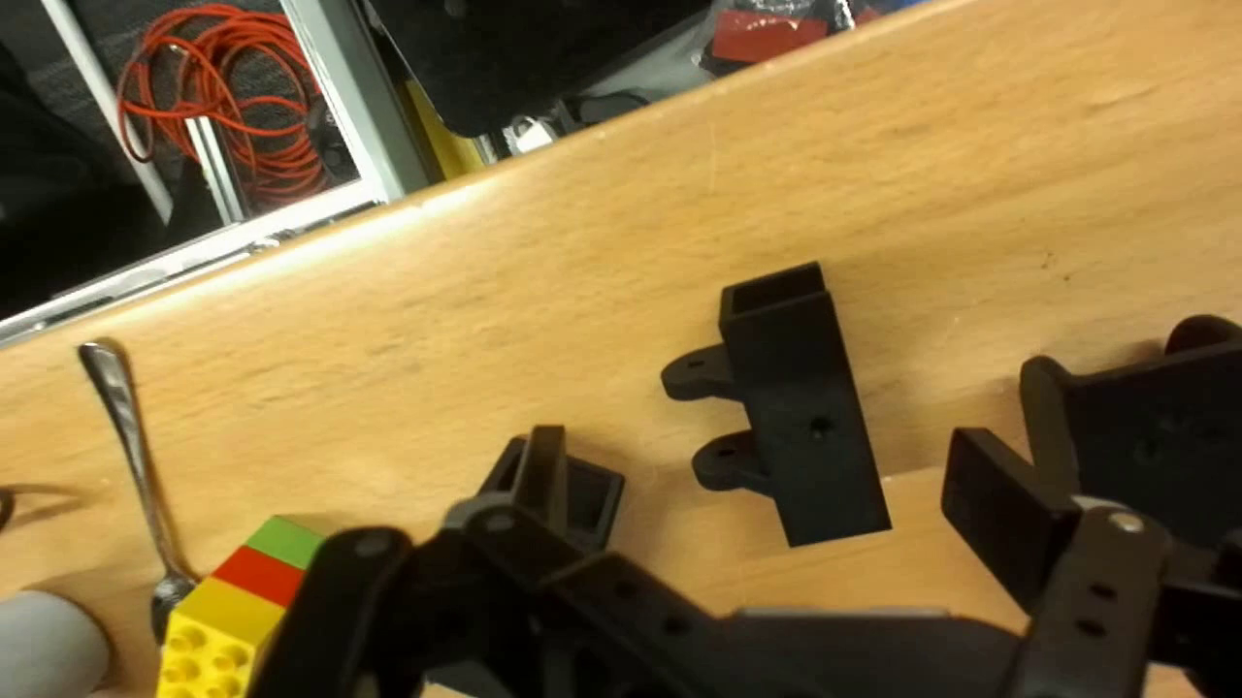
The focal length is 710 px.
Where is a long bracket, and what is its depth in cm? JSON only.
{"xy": [800, 459], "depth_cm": 20.4}
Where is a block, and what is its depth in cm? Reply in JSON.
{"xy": [252, 570], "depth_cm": 26.4}
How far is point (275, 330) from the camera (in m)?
0.257
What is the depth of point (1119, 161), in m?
0.195
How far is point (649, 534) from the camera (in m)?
0.266
